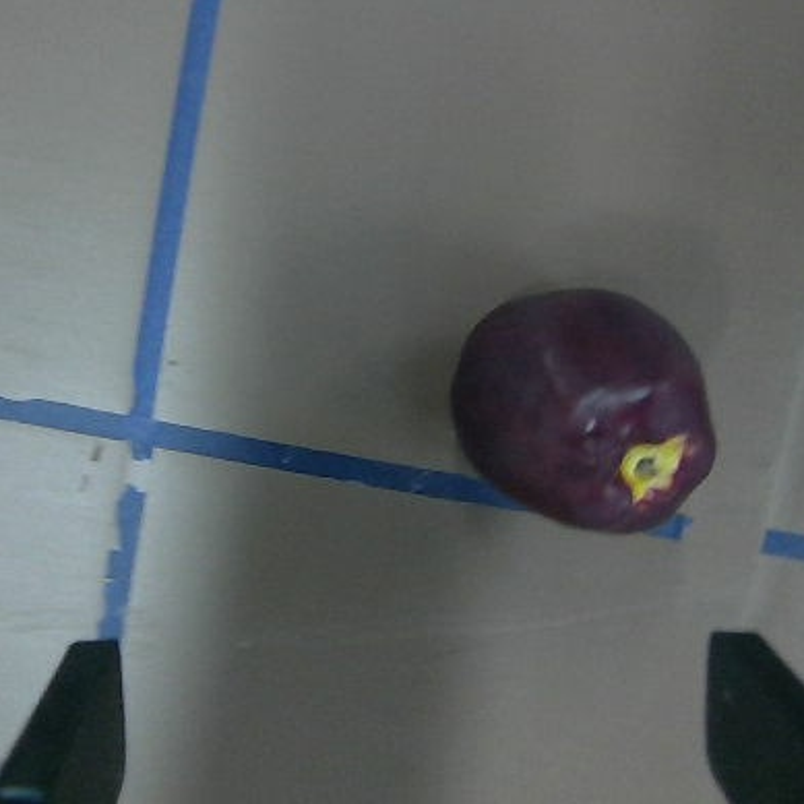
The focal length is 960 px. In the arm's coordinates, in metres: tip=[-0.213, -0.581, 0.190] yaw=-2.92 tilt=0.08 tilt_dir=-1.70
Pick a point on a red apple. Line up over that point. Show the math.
Red apple: pixel (579, 389)
Spot straight below the gripper: (359, 446)
Offset right in the image: about 0.064 m
Offset up in the image: about 0.028 m
Image right, in the arm's axes = (cos(yaw), sin(yaw)) = (cos(-2.92), sin(-2.92)) = (-0.976, -0.220)
Image up, in the arm's axes = (-sin(yaw), cos(yaw)) = (0.220, -0.976)
Move = offset right * image right + offset up * image up = 0.064 * (-0.976, -0.220) + 0.028 * (0.220, -0.976) = (-0.056, -0.041) m
New position = tip + move = (-0.213, -0.581) + (-0.056, -0.041) = (-0.269, -0.622) m
Length of the move = sqrt((-0.056)^2 + (-0.041)^2) = 0.069 m
Lined up before the move (within 0.02 m)? 0.069 >= 0.02, so no
